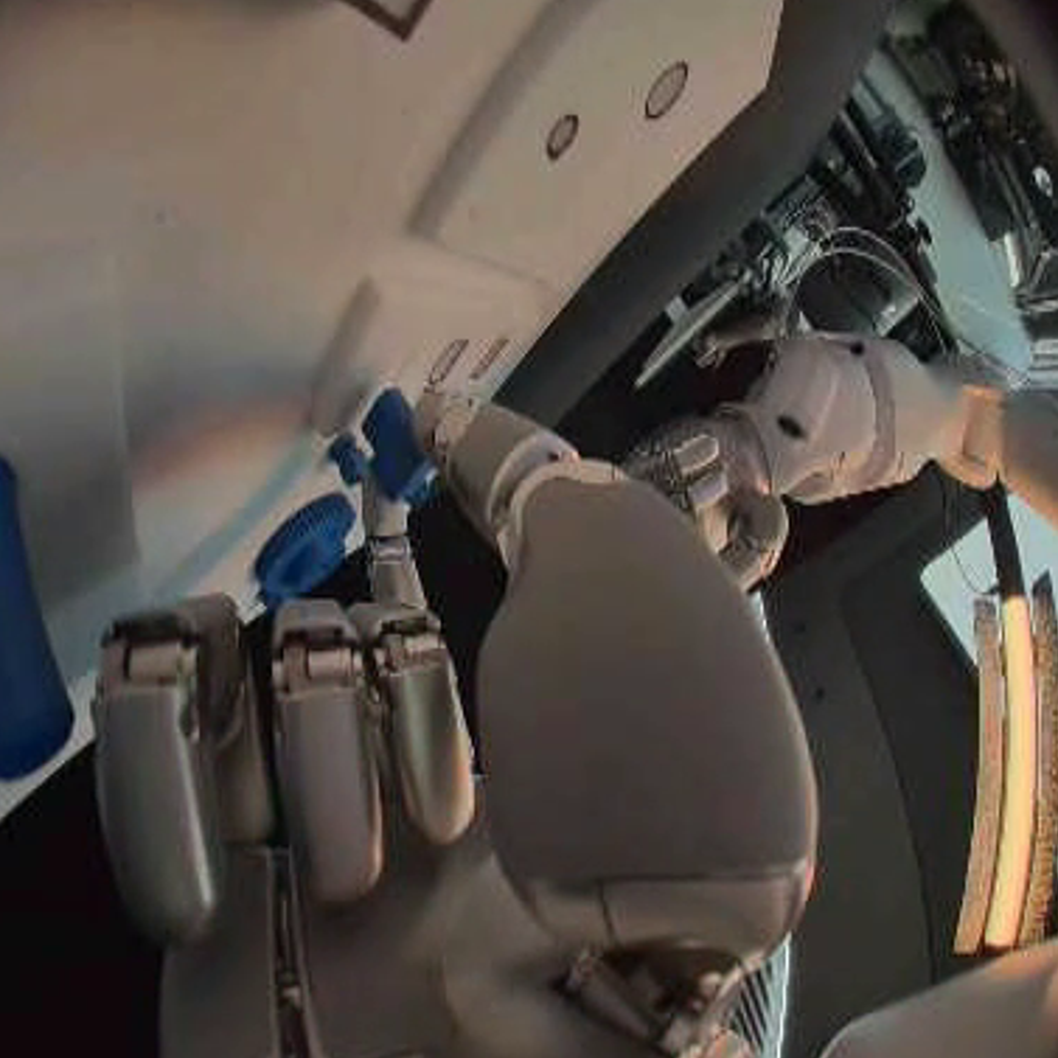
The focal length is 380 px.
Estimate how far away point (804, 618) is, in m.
2.128
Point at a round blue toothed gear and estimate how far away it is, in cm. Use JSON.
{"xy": [307, 548], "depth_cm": 18.8}
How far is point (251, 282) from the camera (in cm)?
6.2
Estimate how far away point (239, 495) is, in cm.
11.9
